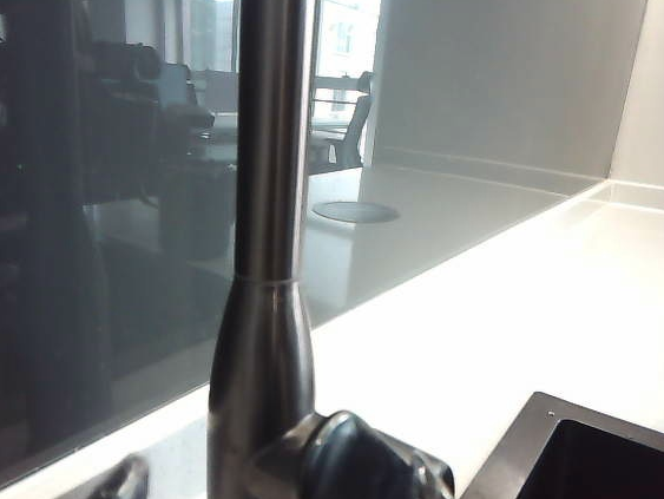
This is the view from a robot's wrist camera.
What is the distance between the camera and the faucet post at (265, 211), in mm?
It's 173 mm away.
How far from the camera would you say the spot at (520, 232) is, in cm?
Depth: 67.4 cm.
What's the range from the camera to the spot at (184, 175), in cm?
Approximately 24.7 cm.
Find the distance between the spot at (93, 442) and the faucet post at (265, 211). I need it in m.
About 0.136 m.
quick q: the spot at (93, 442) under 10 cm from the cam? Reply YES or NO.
NO
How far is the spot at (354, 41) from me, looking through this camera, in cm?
33.5 cm from the camera.
